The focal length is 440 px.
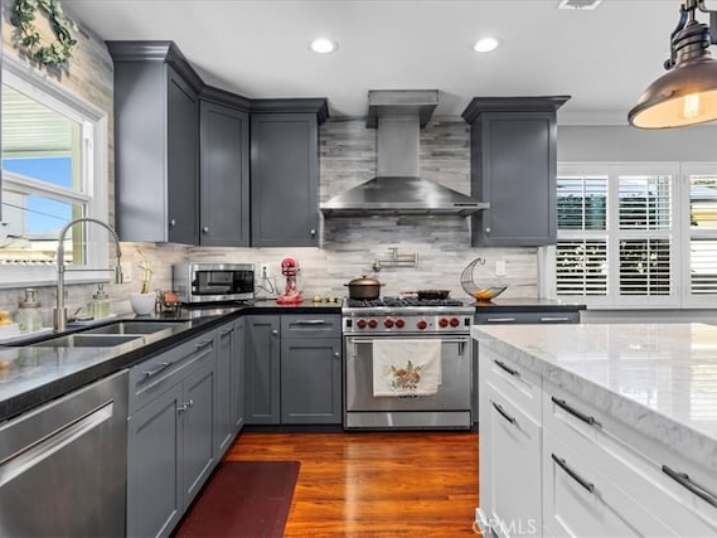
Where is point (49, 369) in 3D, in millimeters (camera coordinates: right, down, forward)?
(-819, 268, 1148)

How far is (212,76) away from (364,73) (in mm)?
1073

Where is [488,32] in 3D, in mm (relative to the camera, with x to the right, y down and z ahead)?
(742, -1357, 2557)

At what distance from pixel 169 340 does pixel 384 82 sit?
2.41 meters

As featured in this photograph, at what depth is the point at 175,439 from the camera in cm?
186

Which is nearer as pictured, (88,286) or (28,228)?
(28,228)

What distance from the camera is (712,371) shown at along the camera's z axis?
3.56 ft

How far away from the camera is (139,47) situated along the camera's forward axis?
8.59ft

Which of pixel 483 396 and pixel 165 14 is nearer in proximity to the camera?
pixel 483 396

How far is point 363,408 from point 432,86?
2.43 meters

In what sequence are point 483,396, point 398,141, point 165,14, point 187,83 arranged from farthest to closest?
point 398,141 → point 187,83 → point 165,14 → point 483,396

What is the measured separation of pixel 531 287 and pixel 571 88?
164cm

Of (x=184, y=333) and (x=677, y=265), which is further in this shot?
(x=677, y=265)

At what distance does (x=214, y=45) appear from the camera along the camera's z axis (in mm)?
2662

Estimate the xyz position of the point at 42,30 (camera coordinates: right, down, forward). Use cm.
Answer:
(-148, -112, 203)

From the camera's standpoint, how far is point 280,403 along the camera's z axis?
10.5 ft

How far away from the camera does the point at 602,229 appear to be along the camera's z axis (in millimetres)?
3992

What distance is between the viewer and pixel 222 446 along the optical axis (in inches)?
102

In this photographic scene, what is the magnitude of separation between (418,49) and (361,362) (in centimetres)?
211

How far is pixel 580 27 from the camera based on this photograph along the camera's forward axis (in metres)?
2.53

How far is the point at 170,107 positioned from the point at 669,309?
4.35m

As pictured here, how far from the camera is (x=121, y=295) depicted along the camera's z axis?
2674 millimetres

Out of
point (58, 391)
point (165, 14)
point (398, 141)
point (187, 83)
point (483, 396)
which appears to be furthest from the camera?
point (398, 141)
